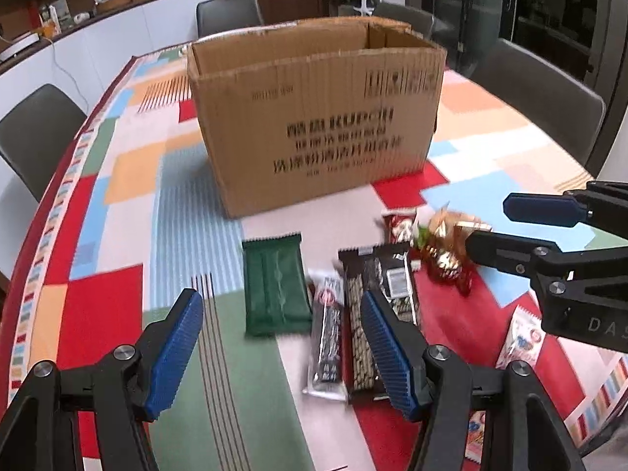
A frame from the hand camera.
If a sorter got both items wrong, which would it have put in the 'small' bin: the flat green packet at (275, 290) or the open brown cardboard box at (314, 124)?
Answer:
the open brown cardboard box
Is the arm more likely to bump nearby things while moving the open brown cardboard box at (314, 124) than while moving the flat green packet at (275, 290)?
Answer:
yes
